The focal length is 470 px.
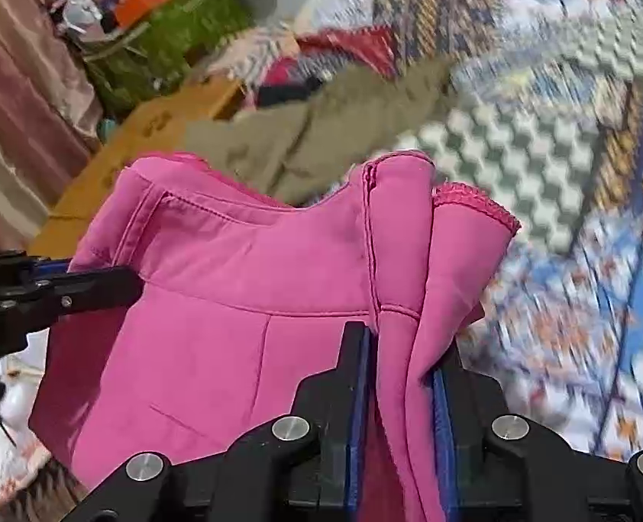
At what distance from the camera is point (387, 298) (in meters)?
0.127

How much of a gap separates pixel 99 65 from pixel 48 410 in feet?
5.898

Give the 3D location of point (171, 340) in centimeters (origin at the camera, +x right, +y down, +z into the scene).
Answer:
(-6.3, 3.3, 18.8)

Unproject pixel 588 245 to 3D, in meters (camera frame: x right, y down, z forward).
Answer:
(0.164, -0.008, 0.260)

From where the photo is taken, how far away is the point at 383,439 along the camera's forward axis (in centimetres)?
10.9

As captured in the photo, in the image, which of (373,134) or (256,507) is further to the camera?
(373,134)

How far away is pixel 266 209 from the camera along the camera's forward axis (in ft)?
0.665

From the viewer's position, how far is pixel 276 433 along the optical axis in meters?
0.080

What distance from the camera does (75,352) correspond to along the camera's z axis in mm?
210

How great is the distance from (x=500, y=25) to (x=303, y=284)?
0.529 metres

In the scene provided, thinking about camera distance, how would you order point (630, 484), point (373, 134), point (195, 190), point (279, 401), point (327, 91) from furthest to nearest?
point (327, 91)
point (373, 134)
point (195, 190)
point (279, 401)
point (630, 484)

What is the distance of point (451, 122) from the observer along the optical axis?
312 mm

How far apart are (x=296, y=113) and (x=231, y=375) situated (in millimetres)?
440

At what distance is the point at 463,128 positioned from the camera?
31.0 cm

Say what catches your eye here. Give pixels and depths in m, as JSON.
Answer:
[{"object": "pants", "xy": [253, 298], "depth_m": 0.171}]

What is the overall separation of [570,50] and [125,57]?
5.335 ft

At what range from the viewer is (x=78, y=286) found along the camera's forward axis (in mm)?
196

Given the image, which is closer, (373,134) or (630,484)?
(630,484)
